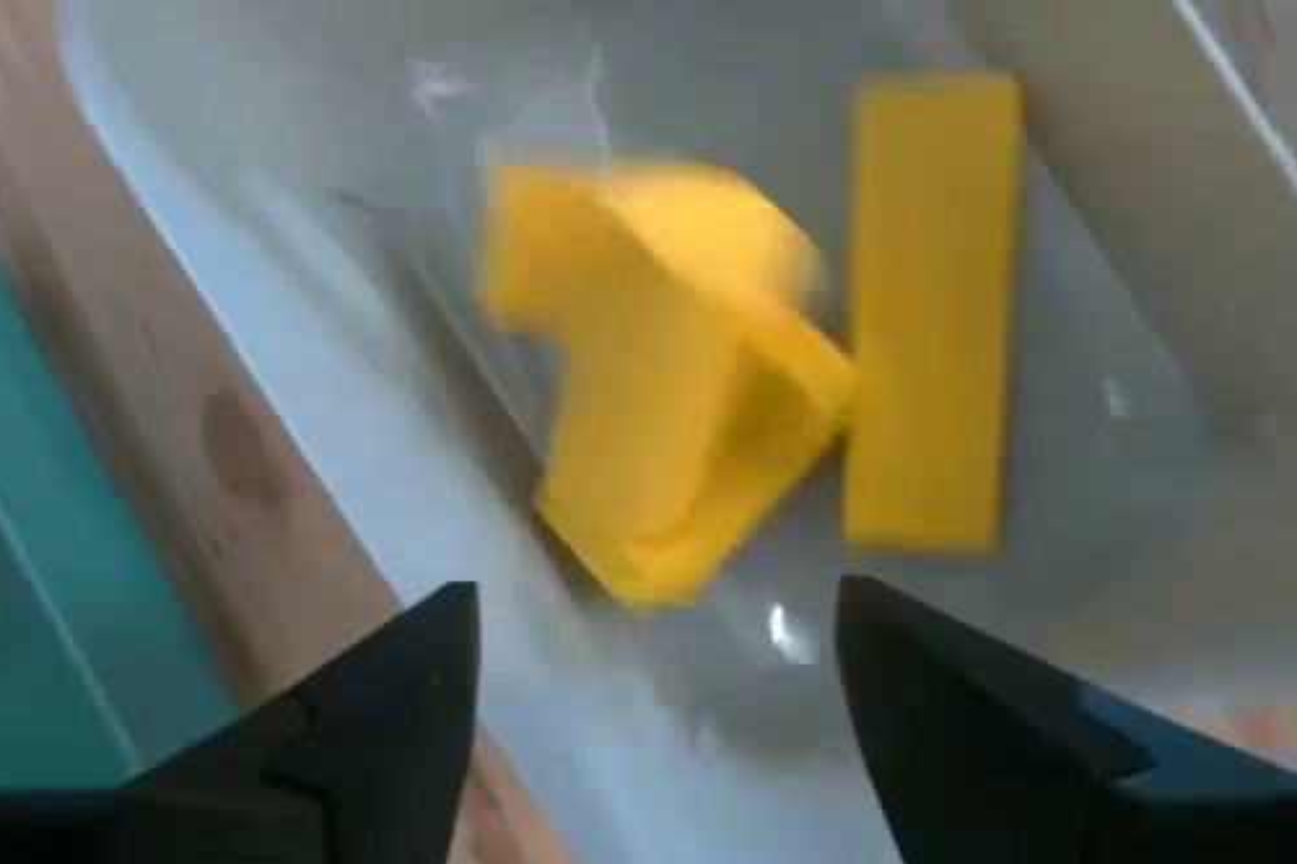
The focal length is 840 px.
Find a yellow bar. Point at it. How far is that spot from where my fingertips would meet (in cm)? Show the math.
Where the fingertips would meet: pixel (665, 614), depth: about 10.9 cm
Yellow bar: pixel (932, 312), depth: about 16.2 cm
Ahead = object depth - fingertip depth = 16.2 - 10.9 = 5.3 cm
Right of the fingertips: about 5.7 cm
Down from the fingertips: about -4.9 cm
Distance = sqrt(ahead^2 + right^2 + down^2) = sqrt(5.3^2 + 5.7^2 + (-4.9)^2) = 9.2 cm
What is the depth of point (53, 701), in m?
0.231
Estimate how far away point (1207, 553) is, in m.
0.175
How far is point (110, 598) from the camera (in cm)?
19.1
